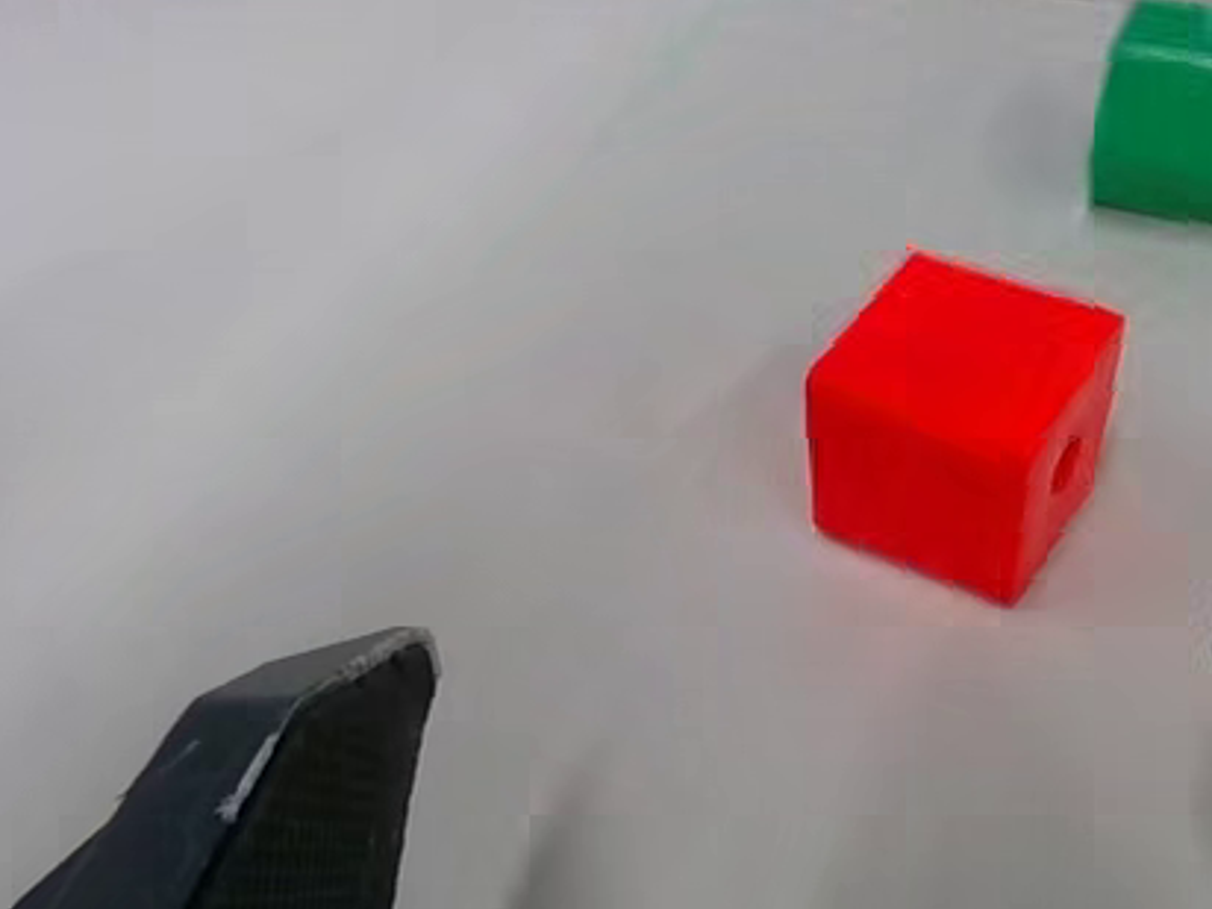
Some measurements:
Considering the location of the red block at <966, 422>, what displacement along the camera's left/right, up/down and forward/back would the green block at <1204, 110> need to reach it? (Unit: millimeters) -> left by 48 mm; down by 55 mm; back by 46 mm
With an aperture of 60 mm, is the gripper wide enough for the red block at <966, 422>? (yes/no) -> yes
